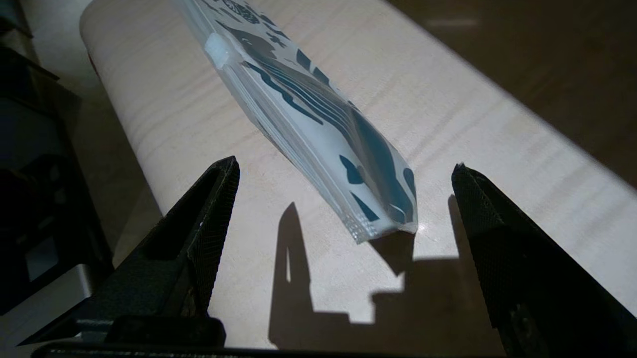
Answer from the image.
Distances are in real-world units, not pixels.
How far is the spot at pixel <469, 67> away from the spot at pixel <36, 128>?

57.1 in

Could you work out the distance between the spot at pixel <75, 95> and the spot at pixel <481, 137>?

70.1 in

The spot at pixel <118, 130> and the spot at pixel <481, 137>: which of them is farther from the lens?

the spot at pixel <118, 130>

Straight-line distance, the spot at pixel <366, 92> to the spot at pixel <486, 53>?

2.7 in

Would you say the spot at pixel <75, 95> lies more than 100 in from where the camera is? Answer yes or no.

no

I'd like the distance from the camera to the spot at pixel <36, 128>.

44.6 in

